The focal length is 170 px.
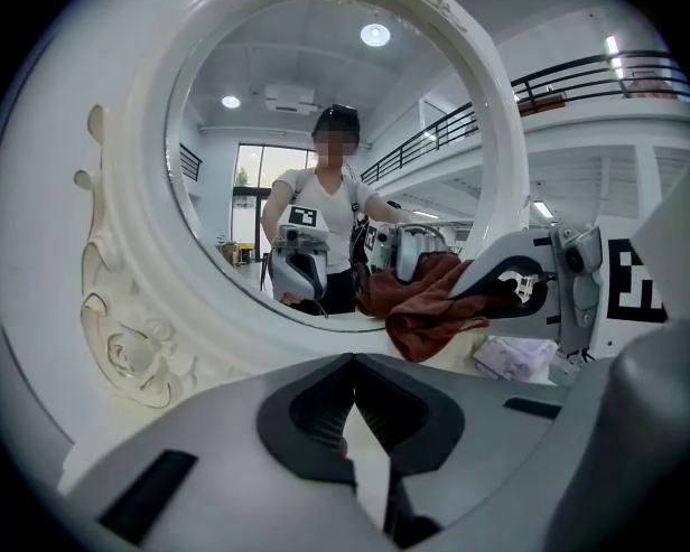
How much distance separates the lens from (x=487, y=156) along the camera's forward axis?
0.200m

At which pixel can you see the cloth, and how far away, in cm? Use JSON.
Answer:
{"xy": [439, 311], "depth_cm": 13.1}

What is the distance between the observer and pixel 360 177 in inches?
223.51

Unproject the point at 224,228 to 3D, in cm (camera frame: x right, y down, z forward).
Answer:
(-398.8, -152.7, 484.1)

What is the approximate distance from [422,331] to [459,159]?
10.644 ft

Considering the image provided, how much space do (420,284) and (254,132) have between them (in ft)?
23.446

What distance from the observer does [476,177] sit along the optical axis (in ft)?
7.351

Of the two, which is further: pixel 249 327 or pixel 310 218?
pixel 310 218

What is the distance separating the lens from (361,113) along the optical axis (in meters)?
3.778

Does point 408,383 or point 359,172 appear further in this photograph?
point 359,172

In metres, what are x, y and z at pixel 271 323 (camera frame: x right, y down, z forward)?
(-0.067, 0.043, 0.147)

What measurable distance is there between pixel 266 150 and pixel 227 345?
6.984 meters

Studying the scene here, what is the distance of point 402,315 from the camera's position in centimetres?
14.6

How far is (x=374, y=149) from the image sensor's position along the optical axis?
4.928 metres

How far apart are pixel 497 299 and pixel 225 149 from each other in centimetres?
714.9

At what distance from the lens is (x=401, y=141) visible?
3.682m

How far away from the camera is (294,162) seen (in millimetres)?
5233

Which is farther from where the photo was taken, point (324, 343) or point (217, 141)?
point (217, 141)
